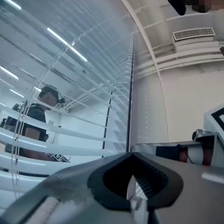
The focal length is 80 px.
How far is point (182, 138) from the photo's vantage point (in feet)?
3.008

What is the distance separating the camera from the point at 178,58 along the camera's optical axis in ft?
3.112

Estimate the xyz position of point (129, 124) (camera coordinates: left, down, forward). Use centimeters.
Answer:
(-3.5, 2.5, 15.4)

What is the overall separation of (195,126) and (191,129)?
0.277 ft

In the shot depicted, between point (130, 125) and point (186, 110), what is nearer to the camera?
point (130, 125)

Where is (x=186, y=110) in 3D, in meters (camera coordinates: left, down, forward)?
(-1.278, -0.017, 0.973)

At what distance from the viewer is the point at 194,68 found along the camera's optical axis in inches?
37.68

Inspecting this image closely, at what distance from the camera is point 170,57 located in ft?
3.120

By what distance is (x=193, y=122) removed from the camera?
853mm

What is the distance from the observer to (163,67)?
1.136 m

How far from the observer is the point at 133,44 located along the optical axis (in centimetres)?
28.5

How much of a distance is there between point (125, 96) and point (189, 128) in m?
1.438

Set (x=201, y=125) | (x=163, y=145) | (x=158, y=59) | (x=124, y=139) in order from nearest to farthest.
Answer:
(x=163, y=145), (x=124, y=139), (x=201, y=125), (x=158, y=59)

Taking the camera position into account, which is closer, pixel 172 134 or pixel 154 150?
pixel 154 150

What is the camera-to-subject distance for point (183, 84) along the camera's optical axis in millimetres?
1090

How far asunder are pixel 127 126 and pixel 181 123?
1416 mm

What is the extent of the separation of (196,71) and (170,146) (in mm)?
2088
